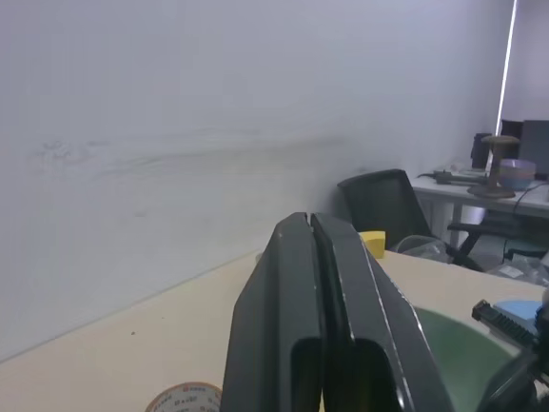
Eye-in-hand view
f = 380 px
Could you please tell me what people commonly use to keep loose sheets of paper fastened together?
A paper clip or staple
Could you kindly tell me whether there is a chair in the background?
Yes, there is a dark chair in the background.
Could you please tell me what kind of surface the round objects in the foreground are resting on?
A pale, cream-coloured tabletop
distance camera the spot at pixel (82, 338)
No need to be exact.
53 cm, roughly.
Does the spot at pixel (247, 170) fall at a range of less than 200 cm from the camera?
yes
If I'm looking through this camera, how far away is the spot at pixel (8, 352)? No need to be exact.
I'd estimate 49 cm.
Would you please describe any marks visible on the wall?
The wall has faint grey scuffs and smudges on it.
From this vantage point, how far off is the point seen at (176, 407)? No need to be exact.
Maybe 37 cm.
